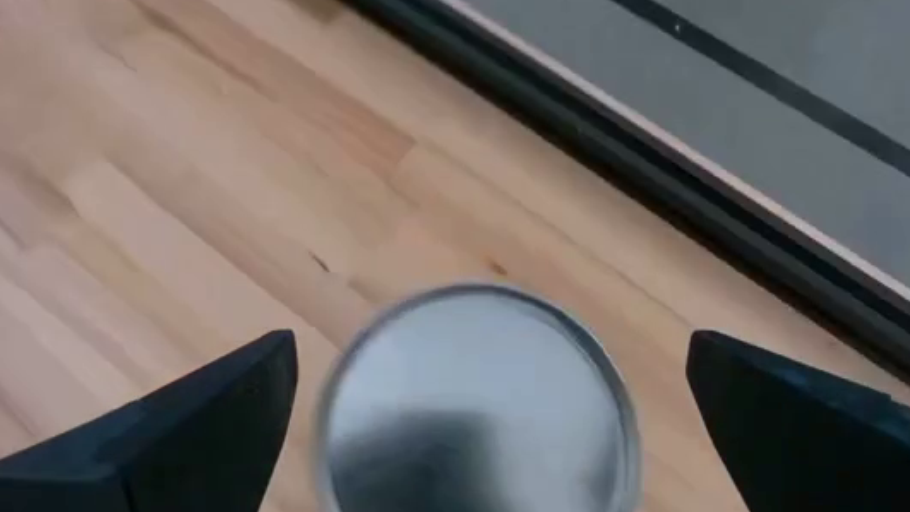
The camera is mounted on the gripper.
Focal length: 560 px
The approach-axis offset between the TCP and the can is 3 in.
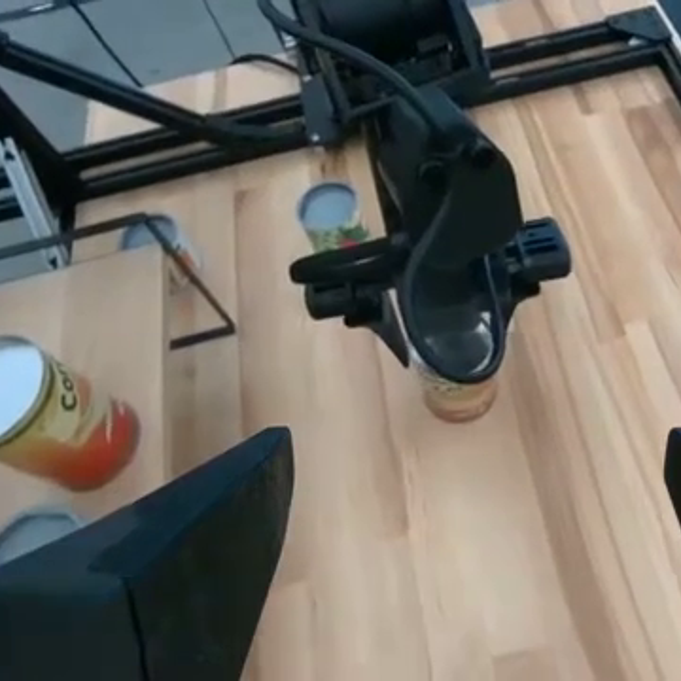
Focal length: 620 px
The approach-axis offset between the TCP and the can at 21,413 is 8 in.
